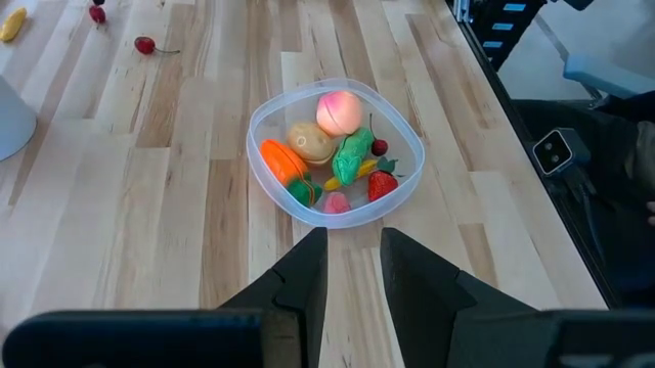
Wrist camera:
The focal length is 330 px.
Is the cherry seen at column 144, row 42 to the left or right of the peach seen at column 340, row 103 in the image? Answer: left
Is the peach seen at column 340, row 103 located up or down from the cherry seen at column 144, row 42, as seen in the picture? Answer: down
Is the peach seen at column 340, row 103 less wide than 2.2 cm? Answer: No
